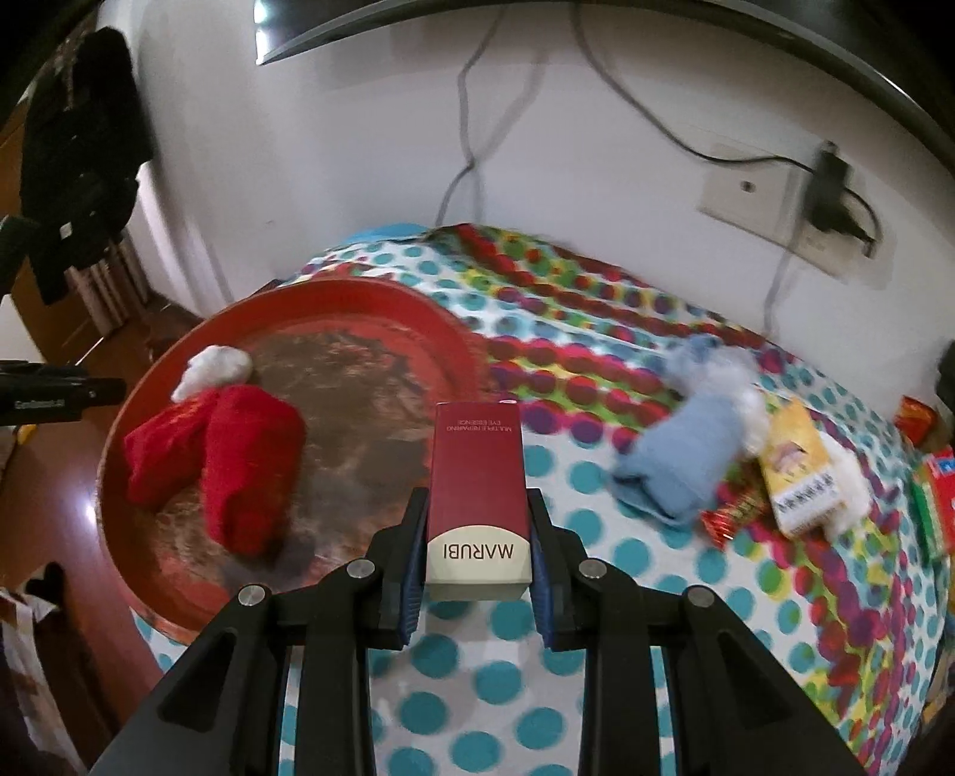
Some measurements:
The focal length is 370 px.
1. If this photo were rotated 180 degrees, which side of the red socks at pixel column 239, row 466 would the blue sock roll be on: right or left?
left
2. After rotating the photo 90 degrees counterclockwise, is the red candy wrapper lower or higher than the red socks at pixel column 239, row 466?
higher
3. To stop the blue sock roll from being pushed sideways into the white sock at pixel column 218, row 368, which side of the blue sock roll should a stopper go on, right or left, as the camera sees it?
left
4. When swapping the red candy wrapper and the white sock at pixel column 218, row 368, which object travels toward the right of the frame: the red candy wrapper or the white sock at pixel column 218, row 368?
the white sock
